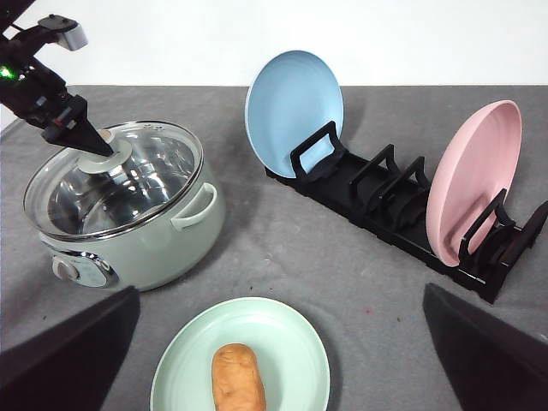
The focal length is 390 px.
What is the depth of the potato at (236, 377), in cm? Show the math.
Real size ≈ 5.1 cm
Opposite edges: (211, 377), (259, 377)
Size in the image = 259 - 211 = 48 px
Distance from the camera = focal length * real size / size in the image = 390 * 5.1 / 48 = 41.4 cm
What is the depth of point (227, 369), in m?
0.412
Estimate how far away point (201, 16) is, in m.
0.860
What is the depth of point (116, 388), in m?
0.470
